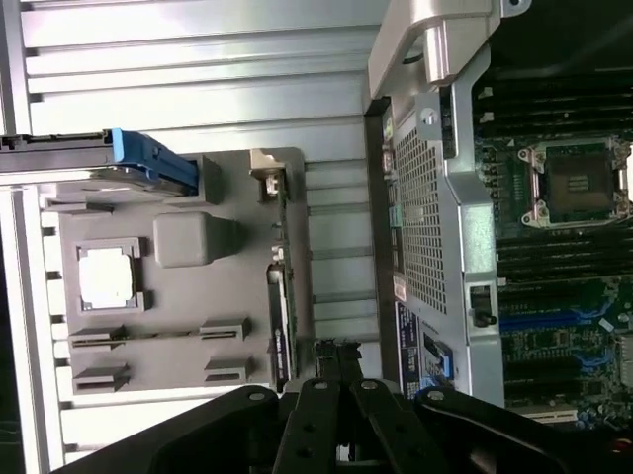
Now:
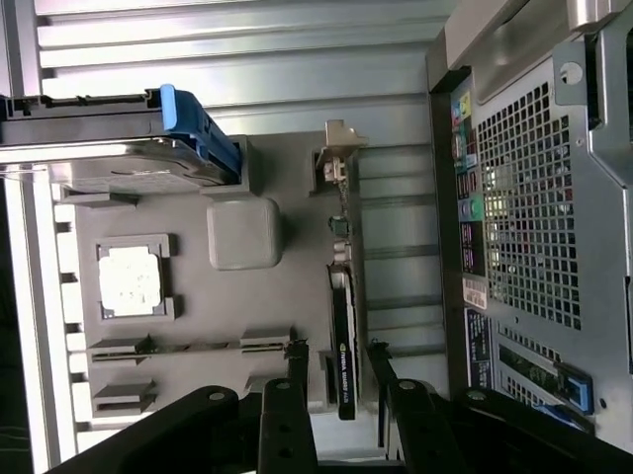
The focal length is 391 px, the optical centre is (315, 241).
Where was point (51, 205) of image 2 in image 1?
[39, 212]
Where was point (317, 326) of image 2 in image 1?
[269, 317]
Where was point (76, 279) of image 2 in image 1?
[60, 277]
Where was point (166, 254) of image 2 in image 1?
[137, 254]
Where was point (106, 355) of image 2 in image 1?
[84, 341]
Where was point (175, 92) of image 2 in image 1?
[122, 133]
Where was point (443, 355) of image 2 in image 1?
[377, 342]
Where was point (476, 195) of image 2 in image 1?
[397, 204]
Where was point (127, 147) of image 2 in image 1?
[90, 173]
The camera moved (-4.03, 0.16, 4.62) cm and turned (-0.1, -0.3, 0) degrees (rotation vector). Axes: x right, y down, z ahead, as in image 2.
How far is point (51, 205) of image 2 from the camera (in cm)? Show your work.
Match in image 1: (39, 212)
Lens distortion: small
Without the rotation = (39, 212) rotated by (0.1, 0.3, 0) degrees = (42, 211)
Shift in x = 42 − 51 = -9 px, too small to triangulate
Depth ≈ 30.2 cm
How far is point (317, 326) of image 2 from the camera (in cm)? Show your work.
Match in image 1: (269, 317)
Lens distortion: small
Without the rotation = (269, 317) rotated by (0.1, 0.3, 0) degrees = (271, 316)
Shift in x = 271 − 317 = -46 px
Pixels from centre = 271 − 315 = -44 px
Depth = (focal length × move right − pixels from centre × move ahead) / shift = (391 × (-4.03) − (-44) × 4.62) / (-46) = (-1575.73 − (-203.28)) / (-46) = -1372.45 / (-46) = 29.8 cm
